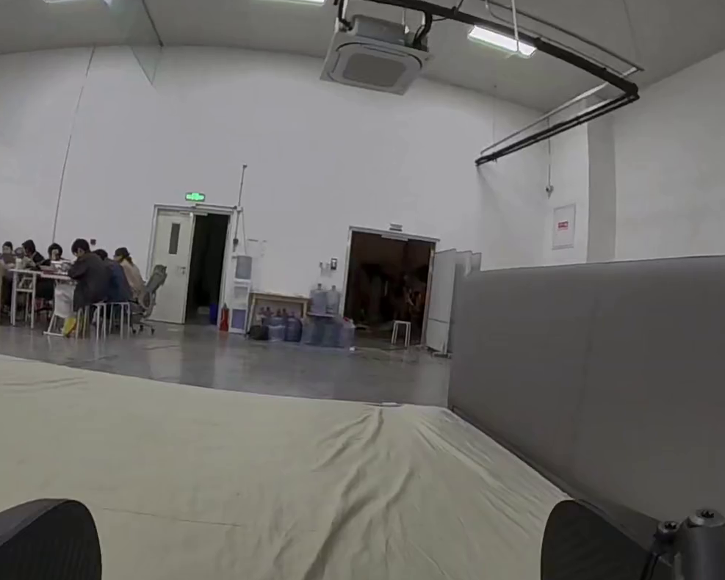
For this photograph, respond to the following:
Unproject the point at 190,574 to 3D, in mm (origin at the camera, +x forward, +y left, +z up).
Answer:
(425, 215, -370)

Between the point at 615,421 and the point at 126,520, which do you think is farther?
the point at 615,421

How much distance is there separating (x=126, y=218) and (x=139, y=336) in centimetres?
254.0

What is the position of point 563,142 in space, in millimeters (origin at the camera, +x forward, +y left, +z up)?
(7932, -4313, 3130)

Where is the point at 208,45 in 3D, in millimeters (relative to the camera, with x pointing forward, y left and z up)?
(6681, 2789, 4691)

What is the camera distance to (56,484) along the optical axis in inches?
21.05

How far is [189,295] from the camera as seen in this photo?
22.911 ft

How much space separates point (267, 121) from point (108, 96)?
3.132 meters

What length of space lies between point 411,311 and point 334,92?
446.9 centimetres

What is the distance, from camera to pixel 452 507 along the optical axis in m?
0.723

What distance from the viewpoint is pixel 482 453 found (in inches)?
40.64

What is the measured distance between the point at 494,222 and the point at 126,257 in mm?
6677

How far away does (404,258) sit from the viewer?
8097 millimetres

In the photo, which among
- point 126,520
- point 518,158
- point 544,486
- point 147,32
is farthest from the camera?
point 518,158

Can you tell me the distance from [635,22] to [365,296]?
22.227ft

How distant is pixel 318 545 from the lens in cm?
55.2

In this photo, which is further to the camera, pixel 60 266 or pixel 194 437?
pixel 60 266

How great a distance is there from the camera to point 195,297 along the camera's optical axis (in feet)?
23.253

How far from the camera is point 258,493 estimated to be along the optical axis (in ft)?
2.276

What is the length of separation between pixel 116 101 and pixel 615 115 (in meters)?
9.833

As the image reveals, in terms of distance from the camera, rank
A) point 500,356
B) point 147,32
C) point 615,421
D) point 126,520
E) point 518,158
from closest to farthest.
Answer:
1. point 126,520
2. point 615,421
3. point 500,356
4. point 147,32
5. point 518,158

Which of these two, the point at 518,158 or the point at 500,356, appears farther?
the point at 518,158

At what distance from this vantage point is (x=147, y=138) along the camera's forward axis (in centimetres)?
652.8
